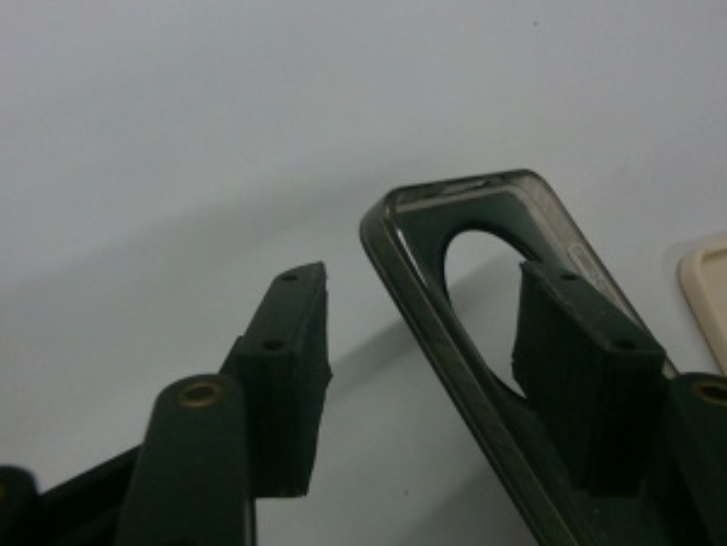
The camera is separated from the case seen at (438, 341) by 109 mm.
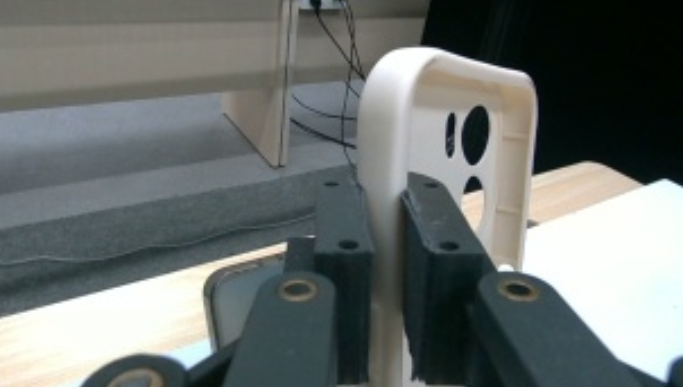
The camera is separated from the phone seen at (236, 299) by 185 mm.
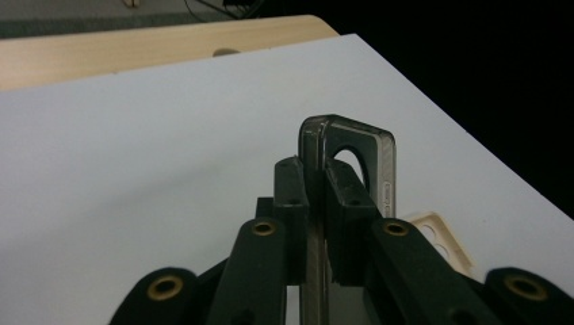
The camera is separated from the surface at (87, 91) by 271 mm.
